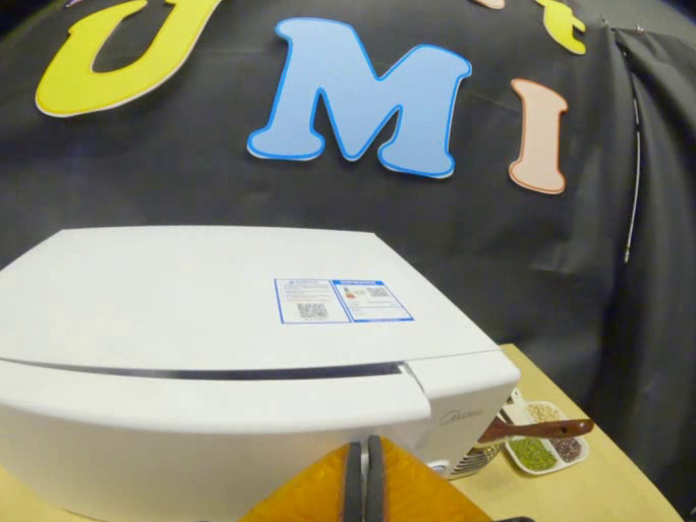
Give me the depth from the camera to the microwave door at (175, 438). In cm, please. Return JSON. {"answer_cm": 10.5}
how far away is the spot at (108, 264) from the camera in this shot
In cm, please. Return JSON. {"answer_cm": 22.3}
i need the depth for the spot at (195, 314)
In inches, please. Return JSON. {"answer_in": 7.1}
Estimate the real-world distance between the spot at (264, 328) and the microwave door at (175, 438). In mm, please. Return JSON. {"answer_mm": 88}
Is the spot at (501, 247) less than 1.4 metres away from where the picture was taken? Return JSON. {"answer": true}
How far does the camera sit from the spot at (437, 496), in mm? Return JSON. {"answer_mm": 77}
